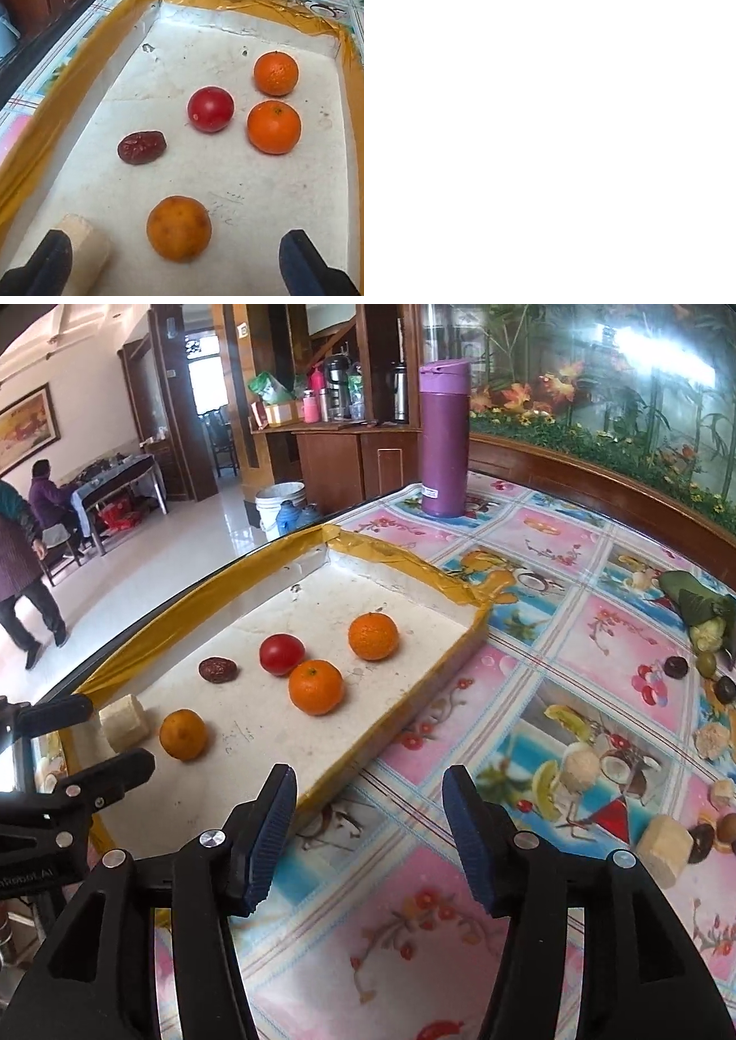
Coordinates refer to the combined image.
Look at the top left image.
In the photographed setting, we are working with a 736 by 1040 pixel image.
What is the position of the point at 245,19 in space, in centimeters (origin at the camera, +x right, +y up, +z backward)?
(5.8, 11.8, -29.7)

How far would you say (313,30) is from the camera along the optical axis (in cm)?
28.5

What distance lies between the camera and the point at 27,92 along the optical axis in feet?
0.83

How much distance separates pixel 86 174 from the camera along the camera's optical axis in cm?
20.5

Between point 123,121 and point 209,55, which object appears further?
point 209,55

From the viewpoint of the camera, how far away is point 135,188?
7.89 inches

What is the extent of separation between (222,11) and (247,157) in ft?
0.50

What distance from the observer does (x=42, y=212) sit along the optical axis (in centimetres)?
18.5

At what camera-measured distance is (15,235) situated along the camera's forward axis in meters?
0.17

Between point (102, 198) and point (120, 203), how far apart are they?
0.036ft

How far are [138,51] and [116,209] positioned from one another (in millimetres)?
150

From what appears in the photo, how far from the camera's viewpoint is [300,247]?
0.10m

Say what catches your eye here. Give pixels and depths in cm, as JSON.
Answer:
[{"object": "red tomato", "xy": [211, 108], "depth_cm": 21.8}, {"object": "dark red date", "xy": [141, 146], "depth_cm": 20.6}]

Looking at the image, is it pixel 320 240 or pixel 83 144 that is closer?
pixel 320 240

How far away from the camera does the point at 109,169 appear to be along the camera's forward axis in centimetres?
20.8

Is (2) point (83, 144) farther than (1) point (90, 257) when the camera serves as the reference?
Yes

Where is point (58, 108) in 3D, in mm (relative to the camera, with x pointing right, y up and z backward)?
(-73, 23, -194)

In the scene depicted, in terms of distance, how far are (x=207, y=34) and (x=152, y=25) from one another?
5.2cm
